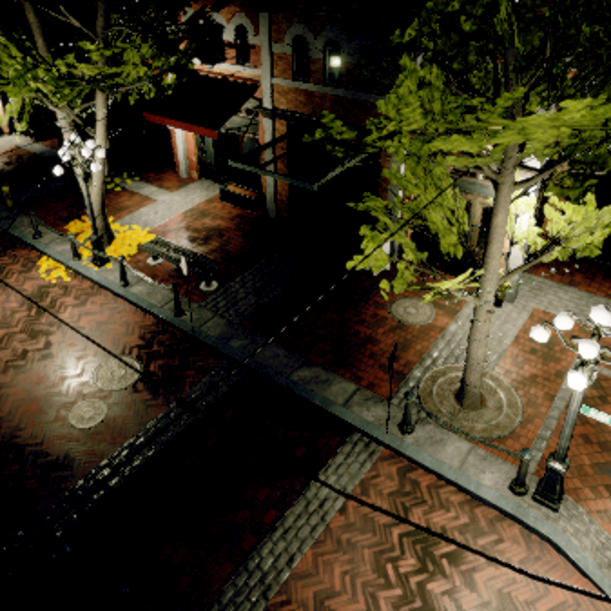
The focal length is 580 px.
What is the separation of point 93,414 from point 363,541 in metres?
5.45

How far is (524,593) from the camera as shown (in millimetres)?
8990

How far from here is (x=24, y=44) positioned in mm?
10530

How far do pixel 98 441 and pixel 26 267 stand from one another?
6869 millimetres

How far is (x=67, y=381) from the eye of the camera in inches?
472

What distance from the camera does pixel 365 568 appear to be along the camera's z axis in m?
9.18

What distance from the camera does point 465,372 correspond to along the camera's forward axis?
1105 centimetres

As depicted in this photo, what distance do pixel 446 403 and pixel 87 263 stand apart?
9.69 meters

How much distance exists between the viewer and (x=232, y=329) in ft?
43.1

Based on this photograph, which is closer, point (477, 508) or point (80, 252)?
point (477, 508)

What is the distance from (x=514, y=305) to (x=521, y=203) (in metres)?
3.41

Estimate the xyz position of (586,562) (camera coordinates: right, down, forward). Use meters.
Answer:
(3.89, 3.49, 9.23)

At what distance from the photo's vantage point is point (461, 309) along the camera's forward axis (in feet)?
45.2

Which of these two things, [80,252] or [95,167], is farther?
[80,252]

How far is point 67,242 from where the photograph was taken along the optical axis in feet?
52.8

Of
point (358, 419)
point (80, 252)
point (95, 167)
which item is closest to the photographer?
point (358, 419)

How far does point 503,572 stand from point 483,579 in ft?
1.07

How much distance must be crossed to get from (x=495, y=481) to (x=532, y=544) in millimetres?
998

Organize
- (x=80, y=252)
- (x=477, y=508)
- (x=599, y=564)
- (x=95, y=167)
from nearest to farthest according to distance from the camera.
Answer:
(x=599, y=564) < (x=477, y=508) < (x=95, y=167) < (x=80, y=252)

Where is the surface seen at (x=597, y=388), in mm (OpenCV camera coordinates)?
(5451, 1435, 11867)

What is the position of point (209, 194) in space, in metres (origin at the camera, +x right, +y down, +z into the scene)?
(-3.19, -3.70, 18.43)

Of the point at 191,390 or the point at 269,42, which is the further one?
the point at 269,42

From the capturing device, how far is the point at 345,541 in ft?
31.1
